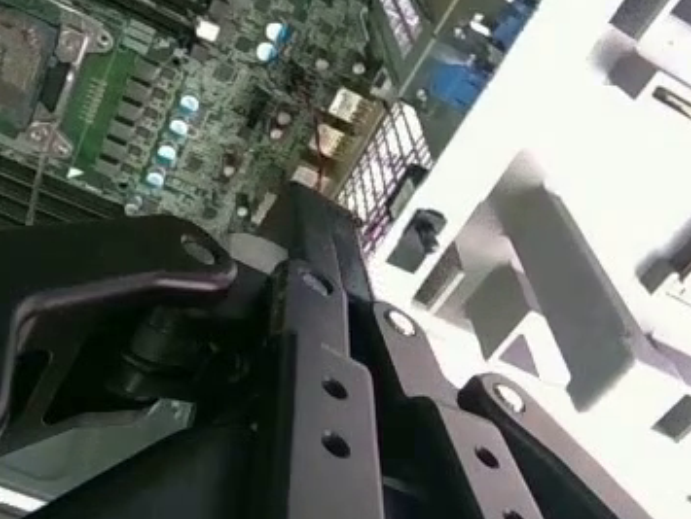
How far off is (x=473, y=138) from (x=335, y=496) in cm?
13.6

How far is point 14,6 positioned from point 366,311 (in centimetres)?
25.8

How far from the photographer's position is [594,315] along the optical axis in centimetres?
30.9

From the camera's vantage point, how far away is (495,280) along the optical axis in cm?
41.3

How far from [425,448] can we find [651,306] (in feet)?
1.195

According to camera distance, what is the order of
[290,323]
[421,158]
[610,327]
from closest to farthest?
[290,323], [421,158], [610,327]

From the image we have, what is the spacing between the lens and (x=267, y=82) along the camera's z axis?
1.114ft

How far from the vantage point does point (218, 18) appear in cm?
31.1

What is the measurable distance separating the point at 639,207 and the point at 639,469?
196 millimetres

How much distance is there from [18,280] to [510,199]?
33.2cm

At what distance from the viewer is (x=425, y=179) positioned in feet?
0.669

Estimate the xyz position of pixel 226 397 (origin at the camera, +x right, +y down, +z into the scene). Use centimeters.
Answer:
(-1.7, 2.0, 11.1)

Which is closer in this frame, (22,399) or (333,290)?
(22,399)

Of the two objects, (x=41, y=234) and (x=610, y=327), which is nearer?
(x=41, y=234)

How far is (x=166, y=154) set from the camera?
13.59 inches

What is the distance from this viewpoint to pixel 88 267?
9.6 centimetres

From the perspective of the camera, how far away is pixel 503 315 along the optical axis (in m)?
0.399

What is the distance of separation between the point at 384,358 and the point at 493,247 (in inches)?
11.74

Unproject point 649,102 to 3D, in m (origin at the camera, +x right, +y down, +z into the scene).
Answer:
(0.129, -0.067, 0.346)

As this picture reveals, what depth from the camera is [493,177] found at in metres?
0.203

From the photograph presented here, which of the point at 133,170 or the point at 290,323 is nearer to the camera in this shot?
the point at 290,323

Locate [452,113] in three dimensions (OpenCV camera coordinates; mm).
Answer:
(29, -41, 221)

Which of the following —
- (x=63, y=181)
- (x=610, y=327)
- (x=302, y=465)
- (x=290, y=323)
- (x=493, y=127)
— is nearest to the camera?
(x=302, y=465)
